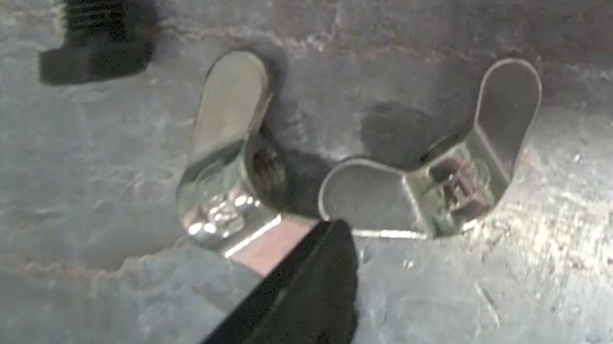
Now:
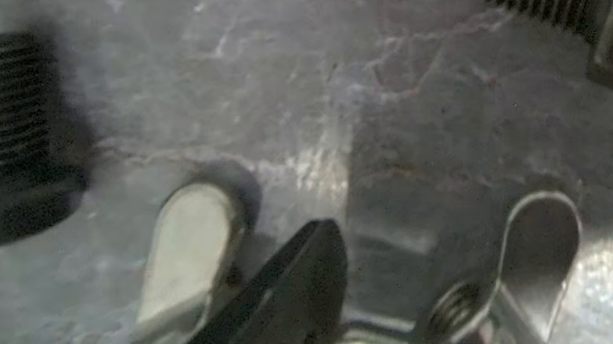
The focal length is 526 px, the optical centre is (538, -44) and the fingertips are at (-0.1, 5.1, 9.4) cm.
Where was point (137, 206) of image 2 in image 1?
[189, 75]
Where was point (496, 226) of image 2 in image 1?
[472, 92]
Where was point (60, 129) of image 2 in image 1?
[132, 10]
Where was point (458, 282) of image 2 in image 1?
[442, 137]
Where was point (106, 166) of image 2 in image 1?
[166, 41]
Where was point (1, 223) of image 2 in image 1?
[93, 66]
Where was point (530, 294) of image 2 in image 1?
[499, 139]
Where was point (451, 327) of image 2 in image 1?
[434, 156]
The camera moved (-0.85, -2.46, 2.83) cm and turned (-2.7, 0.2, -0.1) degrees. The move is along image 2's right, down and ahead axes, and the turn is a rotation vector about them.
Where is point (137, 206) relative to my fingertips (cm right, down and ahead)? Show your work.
Match in image 1: (189, 75)
Lens distortion: small
Without the rotation = (189, 75) rotated by (2.7, -0.2, 0.1) degrees = (189, 49)
Disparity in y = 49 - 206 = -157 px
Pixels from centre = 49 - (-44) = 93 px
Depth = (focal length × move down - pixels from centre × move ahead) / disparity = (526 × (-2.46) - 93 × 2.83) / (-157) = (-1293.96 - 263.19) / (-157) = -1557.15 / (-157) = 9.9 cm
Right of the camera ≈ -7.6 cm
Down from the camera ≈ 4.4 cm
Offset = (right, down, depth) - fingertips = (-7.6, 4.4, 9.9) - (-0.1, 5.1, 9.4) = (-7.5, -0.7, 0.5) cm
Between the fingers? no
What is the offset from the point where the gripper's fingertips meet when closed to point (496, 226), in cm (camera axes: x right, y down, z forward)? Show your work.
Match in image 1: (472, 92)
Lens distortion: small
Without the rotation = (472, 92) rotated by (2.7, -0.2, 0.1) degrees = (471, 66)
Disparity in y = 66 - 226 = -160 px
Pixels from centre = 66 - (-44) = 110 px
Depth = (focal length × move down - pixels from centre × move ahead) / disparity = (526 × (-2.46) - 110 × 2.83) / (-160) = (-1293.96 - 311.3) / (-160) = -1605.26 / (-160) = 10.0 cm
Right of the camera ≈ -0.8 cm
Down from the camera ≈ 4.8 cm
Offset = (right, down, depth) - fingertips = (-0.8, 4.8, 10.0) - (-0.1, 5.1, 9.4) = (-0.7, -0.3, 0.6) cm
Between the fingers? maybe
